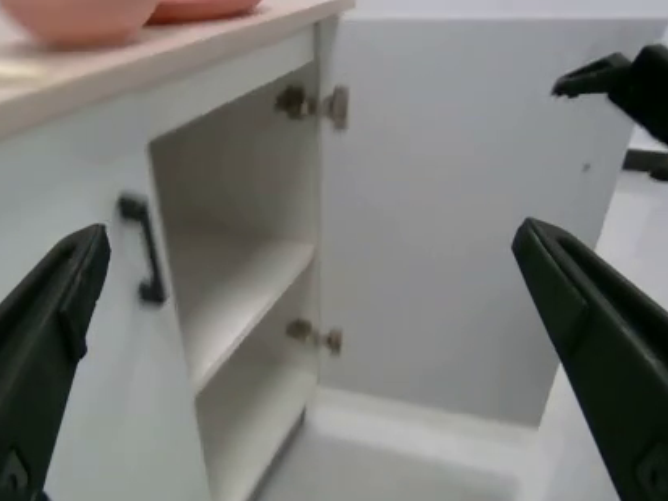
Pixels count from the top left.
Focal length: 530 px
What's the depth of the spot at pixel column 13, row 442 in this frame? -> approximately 76 millimetres
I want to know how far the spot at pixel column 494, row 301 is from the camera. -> approximately 827 millimetres
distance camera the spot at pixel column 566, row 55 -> approximately 664 millimetres
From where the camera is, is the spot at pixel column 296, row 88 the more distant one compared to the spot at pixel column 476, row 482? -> no
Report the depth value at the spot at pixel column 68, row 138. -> approximately 350 millimetres
